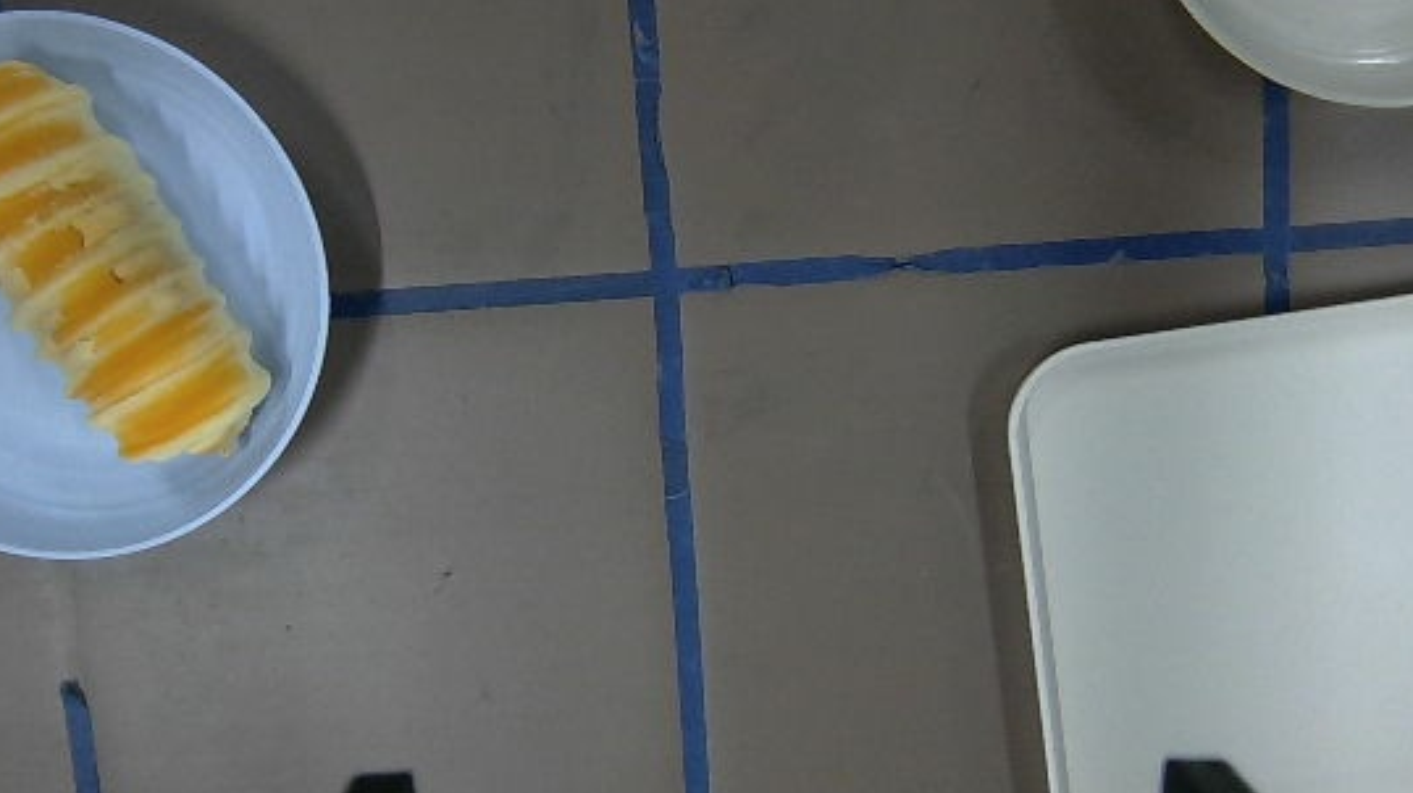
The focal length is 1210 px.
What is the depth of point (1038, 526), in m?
0.484
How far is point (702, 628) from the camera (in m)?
0.490
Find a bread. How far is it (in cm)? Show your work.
Position in the image: (69, 232)
Endpoints: (14, 323), (172, 215)
Span in pixels = sqrt((172 - 14)**2 + (323 - 215)**2) = 191 px
True span ~ 6.5 cm
Distance from the camera = focal length * true span / span in pixels = 1210 * 6.5 / 191 = 41.2 cm
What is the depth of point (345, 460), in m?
0.479
